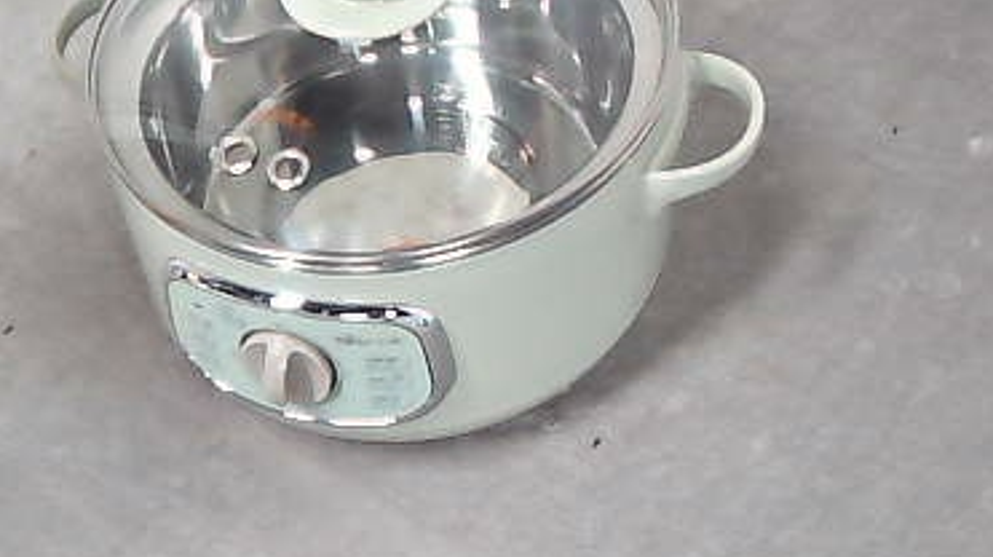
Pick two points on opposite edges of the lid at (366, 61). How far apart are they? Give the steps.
Real size ≈ 23.5 cm
Opposite edges: (89, 87), (673, 34)
Size in pixels = √((673 − 89)² + (87 − 34)²) = 586 px
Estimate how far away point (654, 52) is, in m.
0.48
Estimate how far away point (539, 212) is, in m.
0.44
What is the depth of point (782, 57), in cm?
64.2
